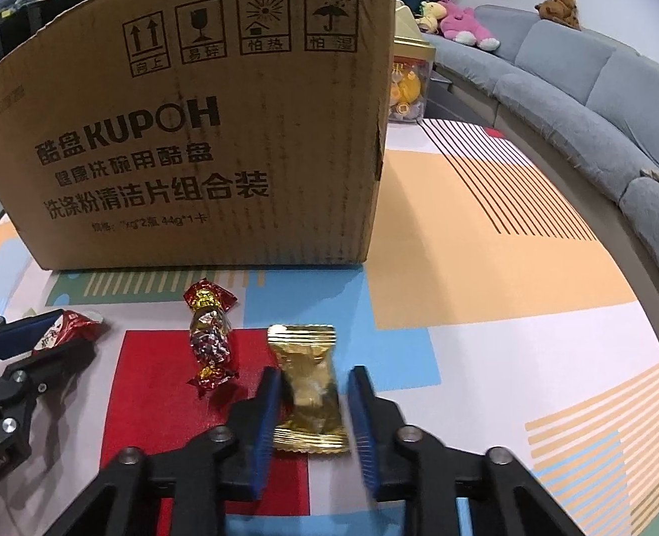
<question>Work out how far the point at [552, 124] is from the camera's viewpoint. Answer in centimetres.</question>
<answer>66.9 centimetres.</answer>
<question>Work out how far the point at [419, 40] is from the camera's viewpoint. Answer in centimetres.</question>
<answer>24.9 centimetres.</answer>
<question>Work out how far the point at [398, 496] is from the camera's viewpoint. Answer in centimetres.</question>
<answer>6.1 centimetres.</answer>
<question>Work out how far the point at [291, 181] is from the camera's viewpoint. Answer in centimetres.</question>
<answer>11.8 centimetres.</answer>
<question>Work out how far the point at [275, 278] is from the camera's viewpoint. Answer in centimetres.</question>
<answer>15.8 centimetres.</answer>
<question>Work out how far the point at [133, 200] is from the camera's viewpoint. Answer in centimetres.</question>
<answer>11.9 centimetres.</answer>
